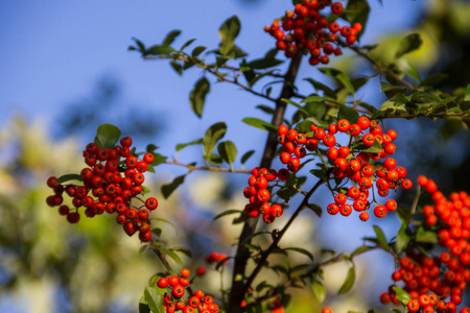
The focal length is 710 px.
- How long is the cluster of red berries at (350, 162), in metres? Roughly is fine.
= 0.07
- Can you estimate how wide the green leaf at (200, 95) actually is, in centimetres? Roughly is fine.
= 1
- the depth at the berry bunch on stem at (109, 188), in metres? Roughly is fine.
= 0.37
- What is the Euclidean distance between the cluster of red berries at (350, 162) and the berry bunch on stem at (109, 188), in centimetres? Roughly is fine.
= 12
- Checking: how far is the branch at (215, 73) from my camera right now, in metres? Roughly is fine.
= 0.43
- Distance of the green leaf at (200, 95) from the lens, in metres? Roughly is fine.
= 0.48
